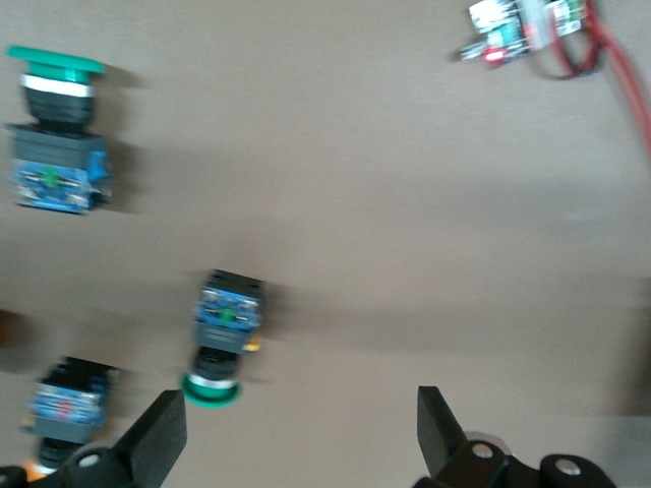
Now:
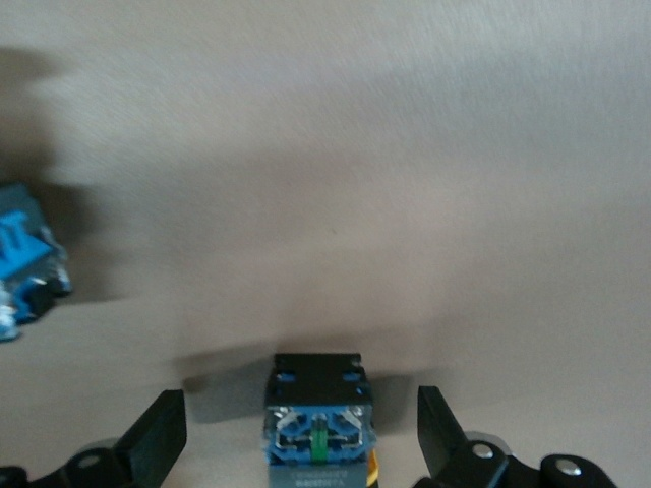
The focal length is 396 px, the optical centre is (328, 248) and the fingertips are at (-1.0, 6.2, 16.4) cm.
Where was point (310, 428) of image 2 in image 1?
[225, 306]
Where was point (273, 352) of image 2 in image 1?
[213, 267]
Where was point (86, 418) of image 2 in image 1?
[90, 283]
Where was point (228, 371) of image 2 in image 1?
[184, 272]
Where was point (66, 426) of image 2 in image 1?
[76, 285]
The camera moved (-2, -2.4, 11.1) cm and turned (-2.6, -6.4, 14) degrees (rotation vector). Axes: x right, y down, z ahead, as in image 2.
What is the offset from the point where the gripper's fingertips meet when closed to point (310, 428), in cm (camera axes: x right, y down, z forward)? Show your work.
Same point in image 1: (225, 306)
Lens distortion: small
With the camera's turn undone = (225, 306) rotated by (2.6, 6.4, -14) degrees = (286, 304)
Disparity in y = 304 − 428 = -124 px
Pixels from centre = 304 − 248 = 56 px
Depth = (focal length × move down − pixels from centre × move ahead) / disparity = (396 × (-2.4) − 56 × 11.1) / (-124) = (-950.4 − 621.6) / (-124) = -1572 / (-124) = 12.7 cm
Right of the camera = (x − centre x) × depth / focal length = (310 − 328) × 12.7 / 396 = -0.6 cm
Down from the camera = (y − centre y) × depth / focal length = (428 − 248) × 12.7 / 396 = 5.8 cm
Offset = (right, down, depth) − fingertips = (-0.6, 5.8, 12.7) − (-1.0, 6.2, 16.4) = (0.4, -0.4, -3.7) cm
If I closed now, would that point be between the fingertips? maybe
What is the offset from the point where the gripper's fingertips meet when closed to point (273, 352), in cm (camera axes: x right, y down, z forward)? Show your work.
Same point in image 1: (213, 267)
Lens distortion: small
With the camera's turn undone = (213, 267) rotated by (2.6, 6.4, -14) degrees = (265, 270)
Disparity in y = 270 − 352 = -82 px
Pixels from centre = 270 − 248 = 22 px
Depth = (focal length × move down − pixels from centre × move ahead) / disparity = (396 × (-2.4) − 22 × 11.1) / (-82) = (-950.4 − 244.2) / (-82) = -1194.6 / (-82) = 14.6 cm
Right of the camera = (x − centre x) × depth / focal length = (273 − 328) × 14.6 / 396 = -2.0 cm
Down from the camera = (y − centre y) × depth / focal length = (352 − 248) × 14.6 / 396 = 3.8 cm
Offset = (right, down, depth) − fingertips = (-2.0, 3.8, 14.6) − (-1.0, 6.2, 16.4) = (-1.0, -2.4, -1.8) cm
If I closed now, would that point be between the fingertips? no
